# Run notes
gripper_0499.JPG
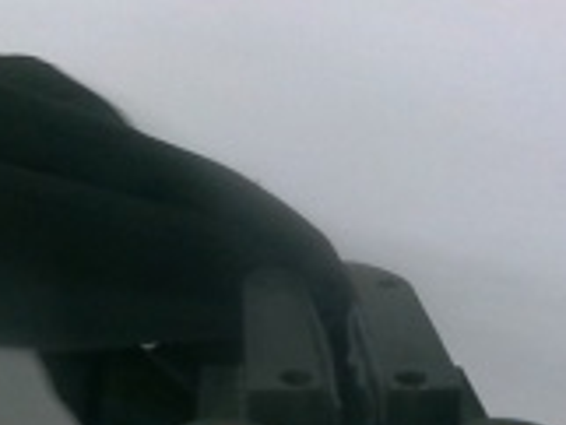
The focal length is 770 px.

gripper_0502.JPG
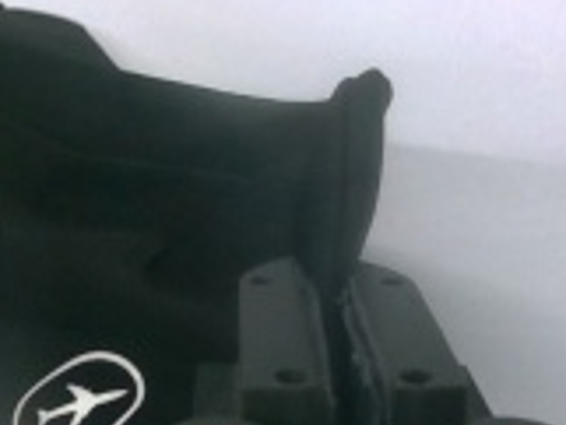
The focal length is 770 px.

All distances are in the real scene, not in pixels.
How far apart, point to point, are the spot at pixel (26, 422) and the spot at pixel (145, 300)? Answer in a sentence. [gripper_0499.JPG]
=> My estimate is 6.2 centimeters.
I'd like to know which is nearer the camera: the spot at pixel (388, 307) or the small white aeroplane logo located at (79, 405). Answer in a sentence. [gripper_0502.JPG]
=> I'd say the spot at pixel (388, 307).
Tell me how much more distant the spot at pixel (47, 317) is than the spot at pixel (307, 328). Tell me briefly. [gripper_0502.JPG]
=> Just about 6.8 centimeters.
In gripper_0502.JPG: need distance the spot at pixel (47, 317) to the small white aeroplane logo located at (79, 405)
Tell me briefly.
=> Somewhere around 2.7 centimeters.
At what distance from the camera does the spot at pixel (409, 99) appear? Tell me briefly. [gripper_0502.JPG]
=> 19.9 centimeters from the camera.
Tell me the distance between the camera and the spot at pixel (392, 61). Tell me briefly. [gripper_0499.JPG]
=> Somewhere near 27.3 centimeters.
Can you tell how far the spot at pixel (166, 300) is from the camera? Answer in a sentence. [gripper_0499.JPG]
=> It's roughly 15.3 centimeters from the lens.
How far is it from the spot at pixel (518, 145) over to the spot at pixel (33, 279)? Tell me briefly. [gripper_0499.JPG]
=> Somewhere around 14.7 centimeters.
